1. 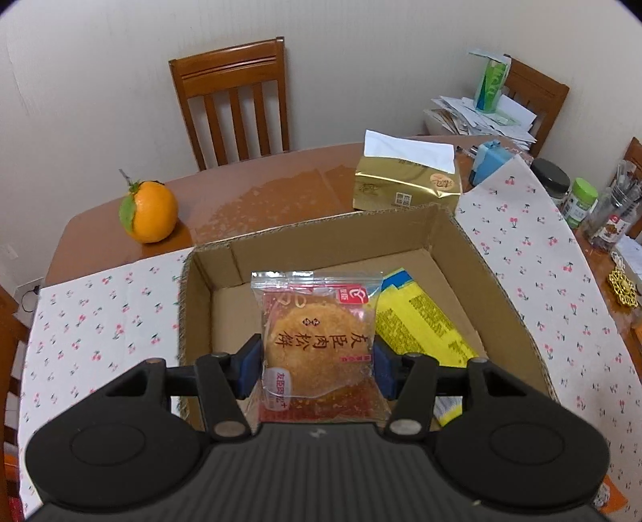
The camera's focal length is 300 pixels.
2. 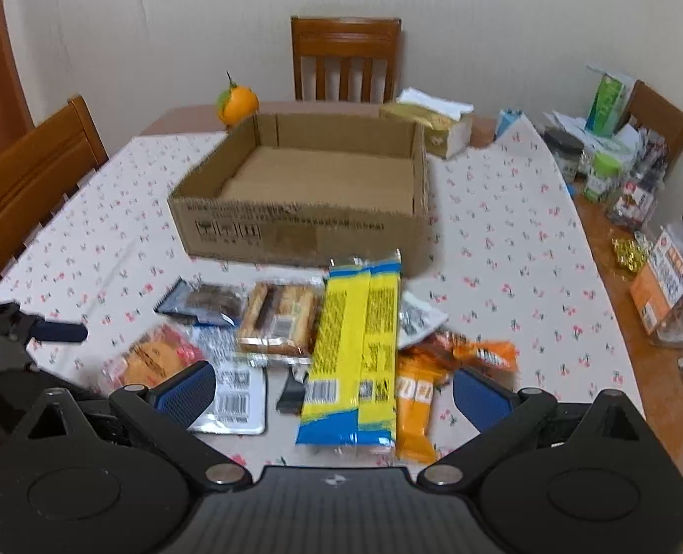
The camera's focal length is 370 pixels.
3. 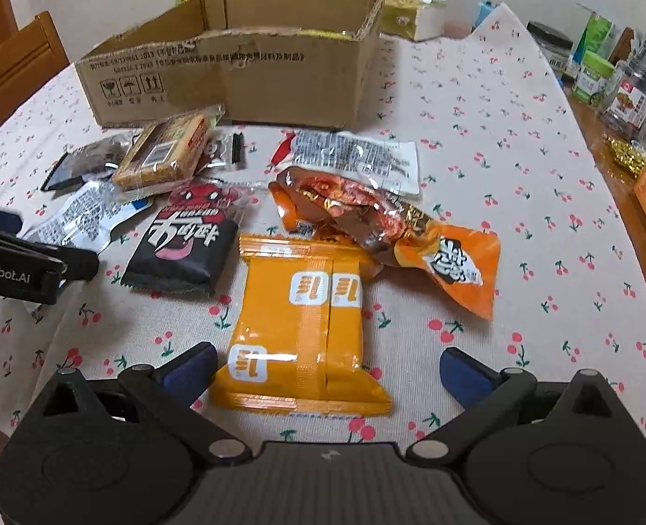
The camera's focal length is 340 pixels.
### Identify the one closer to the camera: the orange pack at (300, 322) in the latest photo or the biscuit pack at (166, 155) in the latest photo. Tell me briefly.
The orange pack, I think.

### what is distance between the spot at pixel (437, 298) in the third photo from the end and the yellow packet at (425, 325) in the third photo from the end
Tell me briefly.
My estimate is 53 millimetres.

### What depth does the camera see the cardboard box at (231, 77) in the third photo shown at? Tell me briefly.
About 219 millimetres.

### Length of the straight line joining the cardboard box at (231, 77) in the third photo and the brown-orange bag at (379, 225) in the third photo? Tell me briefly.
That's roughly 159 millimetres.

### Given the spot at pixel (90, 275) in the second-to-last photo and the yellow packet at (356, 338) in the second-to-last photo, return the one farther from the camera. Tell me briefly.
The spot at pixel (90, 275) in the second-to-last photo is further away.

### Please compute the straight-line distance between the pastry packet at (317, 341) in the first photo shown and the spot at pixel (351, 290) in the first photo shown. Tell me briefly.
Close to 33 millimetres.

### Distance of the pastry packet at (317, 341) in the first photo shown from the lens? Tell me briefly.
Maybe 141 millimetres.

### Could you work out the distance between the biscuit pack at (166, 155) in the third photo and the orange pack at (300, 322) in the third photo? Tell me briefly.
Around 140 millimetres.

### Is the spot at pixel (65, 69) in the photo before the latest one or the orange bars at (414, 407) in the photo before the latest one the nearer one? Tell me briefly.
The orange bars at (414, 407) in the photo before the latest one is closest.

